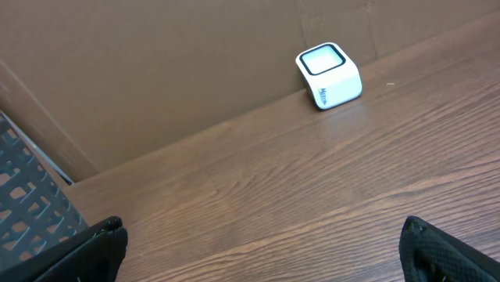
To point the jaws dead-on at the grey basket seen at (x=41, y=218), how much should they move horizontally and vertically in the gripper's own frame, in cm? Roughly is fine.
Left 21 cm, then down 11 cm
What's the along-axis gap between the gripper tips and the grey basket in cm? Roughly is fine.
About 12 cm
